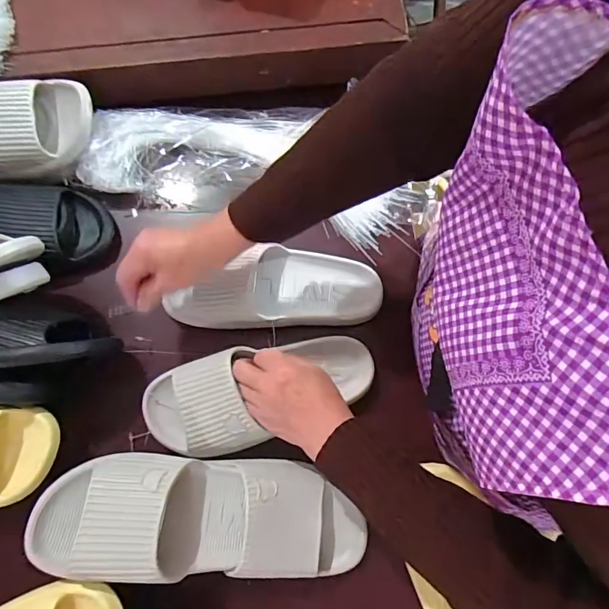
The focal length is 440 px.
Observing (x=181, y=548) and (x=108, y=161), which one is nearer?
(x=181, y=548)

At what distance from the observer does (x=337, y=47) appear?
0.544 m

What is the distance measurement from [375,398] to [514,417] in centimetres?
27.1

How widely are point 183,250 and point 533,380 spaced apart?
0.996 ft

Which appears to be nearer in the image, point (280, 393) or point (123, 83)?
point (280, 393)

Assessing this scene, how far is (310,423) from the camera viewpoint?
1.340ft

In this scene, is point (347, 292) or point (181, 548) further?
point (347, 292)

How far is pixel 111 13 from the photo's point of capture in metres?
0.547

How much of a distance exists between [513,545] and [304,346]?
10.69 inches

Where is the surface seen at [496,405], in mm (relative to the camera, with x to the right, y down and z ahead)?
(100, 53, 226)

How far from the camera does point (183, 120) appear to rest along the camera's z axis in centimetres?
57.0

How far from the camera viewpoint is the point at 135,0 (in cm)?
55.4

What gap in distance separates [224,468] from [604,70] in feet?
1.418

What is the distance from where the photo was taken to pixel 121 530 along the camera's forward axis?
15.54 inches

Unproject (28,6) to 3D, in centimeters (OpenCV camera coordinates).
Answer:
(-35.1, -38.0, 55.4)

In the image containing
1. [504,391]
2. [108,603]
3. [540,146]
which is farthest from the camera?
[108,603]

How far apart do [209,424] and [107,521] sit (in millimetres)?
122

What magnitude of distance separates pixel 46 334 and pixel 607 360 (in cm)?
46.0

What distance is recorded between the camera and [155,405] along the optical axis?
488 millimetres

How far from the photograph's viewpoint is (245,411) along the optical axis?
0.446 m

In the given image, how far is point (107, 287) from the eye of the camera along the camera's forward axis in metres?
0.548

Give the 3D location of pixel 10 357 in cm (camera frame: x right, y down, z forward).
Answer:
(-28.0, 5.0, 41.5)

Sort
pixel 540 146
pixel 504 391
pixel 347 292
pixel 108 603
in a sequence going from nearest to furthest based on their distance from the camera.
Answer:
pixel 540 146
pixel 504 391
pixel 108 603
pixel 347 292
